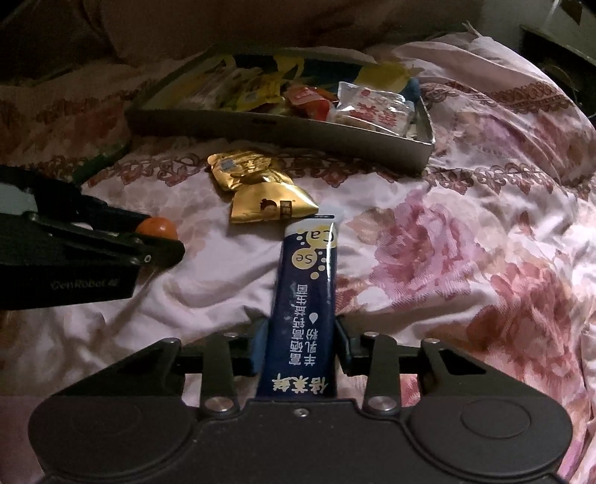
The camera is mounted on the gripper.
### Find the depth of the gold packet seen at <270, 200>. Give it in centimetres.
20.4 centimetres

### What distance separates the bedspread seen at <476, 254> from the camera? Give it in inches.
7.6 inches

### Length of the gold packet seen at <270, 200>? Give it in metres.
0.060 metres

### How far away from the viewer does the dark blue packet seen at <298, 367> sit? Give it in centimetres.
11.7 centimetres

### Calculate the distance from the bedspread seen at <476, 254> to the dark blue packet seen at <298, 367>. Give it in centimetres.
16.9 centimetres

